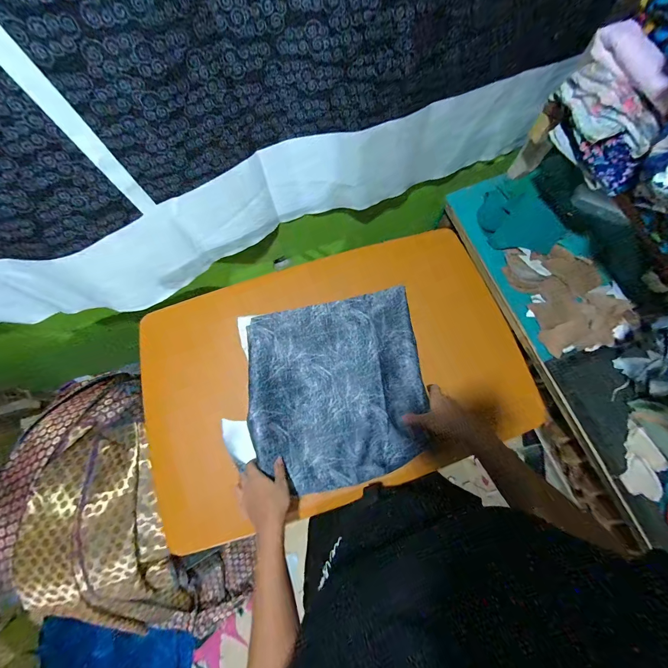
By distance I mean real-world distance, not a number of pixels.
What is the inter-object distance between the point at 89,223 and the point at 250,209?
1.045 ft

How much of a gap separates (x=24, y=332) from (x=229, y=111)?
1138 millimetres

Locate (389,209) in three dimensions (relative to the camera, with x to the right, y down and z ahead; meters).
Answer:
(0.175, -0.391, 0.944)

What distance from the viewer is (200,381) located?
2.342ft

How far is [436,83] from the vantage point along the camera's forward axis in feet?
1.931

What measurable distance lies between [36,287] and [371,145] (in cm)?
81.6

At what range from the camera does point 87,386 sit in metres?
0.891

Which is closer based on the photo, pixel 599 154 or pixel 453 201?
pixel 599 154

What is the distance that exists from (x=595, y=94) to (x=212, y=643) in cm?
184.9

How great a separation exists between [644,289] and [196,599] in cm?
166.7

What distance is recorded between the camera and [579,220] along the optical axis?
2.826 ft

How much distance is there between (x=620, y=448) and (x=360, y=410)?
1.899 feet

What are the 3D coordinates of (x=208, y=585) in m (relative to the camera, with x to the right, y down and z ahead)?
(-0.438, 0.880, 1.051)

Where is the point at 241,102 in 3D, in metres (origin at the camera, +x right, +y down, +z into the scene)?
(-0.154, -0.384, 0.497)

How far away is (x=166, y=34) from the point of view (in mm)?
377

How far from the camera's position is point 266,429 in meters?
0.537

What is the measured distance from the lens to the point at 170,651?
107.5cm

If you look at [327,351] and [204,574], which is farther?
[204,574]

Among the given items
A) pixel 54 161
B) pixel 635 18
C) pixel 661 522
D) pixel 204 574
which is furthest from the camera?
pixel 204 574

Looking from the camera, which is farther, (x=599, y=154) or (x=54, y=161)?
(x=599, y=154)

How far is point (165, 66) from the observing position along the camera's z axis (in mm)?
402

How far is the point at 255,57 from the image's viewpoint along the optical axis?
1.479 ft

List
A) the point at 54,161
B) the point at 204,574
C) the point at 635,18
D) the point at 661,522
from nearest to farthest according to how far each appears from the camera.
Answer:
1. the point at 54,161
2. the point at 635,18
3. the point at 661,522
4. the point at 204,574
